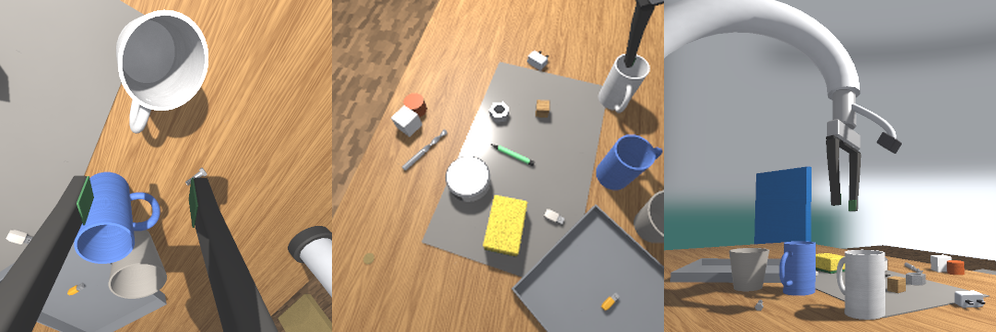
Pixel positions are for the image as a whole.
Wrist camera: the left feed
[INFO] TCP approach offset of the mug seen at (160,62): 18 cm
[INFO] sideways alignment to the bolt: Right: 7 cm
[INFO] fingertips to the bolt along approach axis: 17 cm
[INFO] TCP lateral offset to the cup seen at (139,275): Left: 2 cm
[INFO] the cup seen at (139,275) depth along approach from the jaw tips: 9 cm
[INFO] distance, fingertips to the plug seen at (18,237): 30 cm
